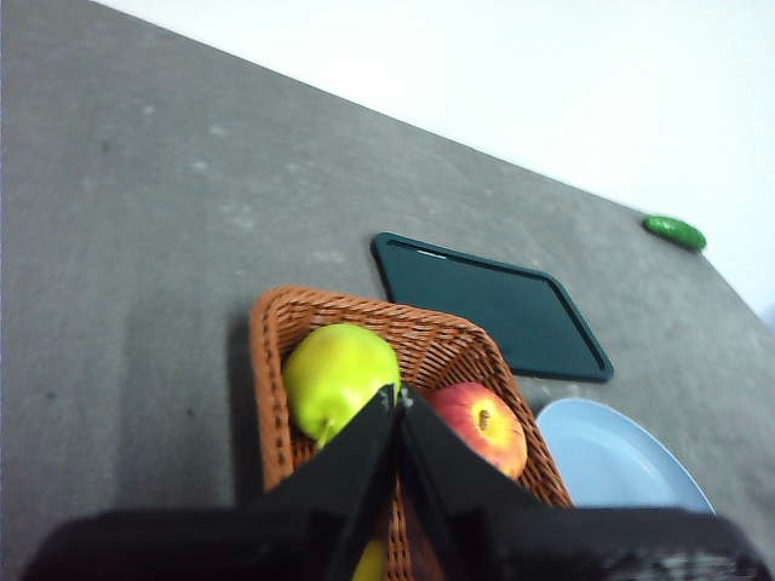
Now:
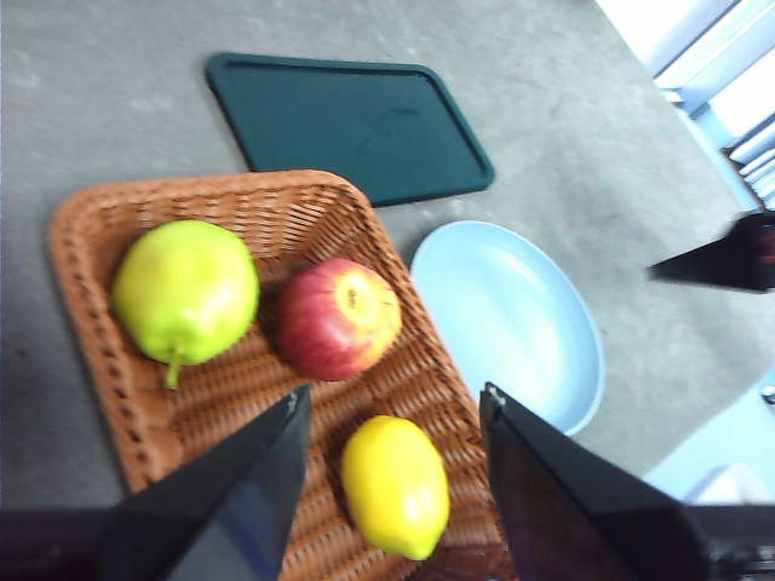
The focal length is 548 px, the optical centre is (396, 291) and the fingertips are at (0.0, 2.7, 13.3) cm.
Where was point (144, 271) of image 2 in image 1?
[318, 349]
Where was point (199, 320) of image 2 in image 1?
[352, 398]
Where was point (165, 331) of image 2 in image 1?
[323, 400]
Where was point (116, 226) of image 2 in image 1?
[296, 322]
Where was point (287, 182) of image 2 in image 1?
[432, 319]
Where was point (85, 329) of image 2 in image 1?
[263, 385]
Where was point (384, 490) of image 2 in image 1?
out of view
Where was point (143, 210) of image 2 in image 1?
[319, 313]
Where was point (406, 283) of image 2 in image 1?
[531, 427]
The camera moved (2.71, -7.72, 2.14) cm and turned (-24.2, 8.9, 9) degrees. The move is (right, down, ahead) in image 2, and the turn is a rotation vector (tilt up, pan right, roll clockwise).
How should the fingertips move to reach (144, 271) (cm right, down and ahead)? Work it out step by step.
Same point in image 1: (318, 349)
Lens distortion: small
Corrected for the turn = (318, 349) rotated by (24.2, -8.9, -9) degrees = (214, 130)
Shift in y = 130 - 271 = -141 px
Pixels from centre = 130 - 291 = -161 px
Depth = (focal length × move down - pixels from centre × move ahead) / shift = (548 × (-7.72) - (-161) × 2.14) / (-141) = (-4230.56 - (-344.54)) / (-141) = -3886.02 / (-141) = 27.6 cm
Right of the camera = (x - centre x) × depth / focal length = (144 - 396) × 27.6 / 548 = -12.7 cm
Down from the camera = (y - centre y) × depth / focal length = (271 - 291) × 27.6 / 548 = -1.0 cm
Offset = (right, down, depth) - fingertips = (-12.7, -1.0, 27.6) - (0.0, 2.7, 13.3) = (-12.7, -3.7, 14.3) cm
If I closed now, would that point be between the fingertips? no
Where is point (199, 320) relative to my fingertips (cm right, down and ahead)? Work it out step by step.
Same point in image 1: (352, 398)
Lens distortion: small
Corrected for the turn = (352, 398) rotated by (24.2, -8.9, -9) degrees = (262, 176)
Shift in y = 176 - 320 = -144 px
Pixels from centre = 176 - 291 = -115 px
Depth = (focal length × move down - pixels from centre × move ahead) / shift = (548 × (-7.72) - (-115) × 2.14) / (-144) = (-4230.56 - (-246.1)) / (-144) = -3984.46 / (-144) = 27.7 cm
Right of the camera = (x - centre x) × depth / focal length = (199 - 396) × 27.7 / 548 = -10.0 cm
Down from the camera = (y - centre y) × depth / focal length = (320 - 291) × 27.7 / 548 = 1.5 cm
Offset = (right, down, depth) - fingertips = (-10.0, 1.5, 27.7) - (0.0, 2.7, 13.3) = (-10.0, -1.2, 14.4) cm
If I closed now, would that point be between the fingertips? no
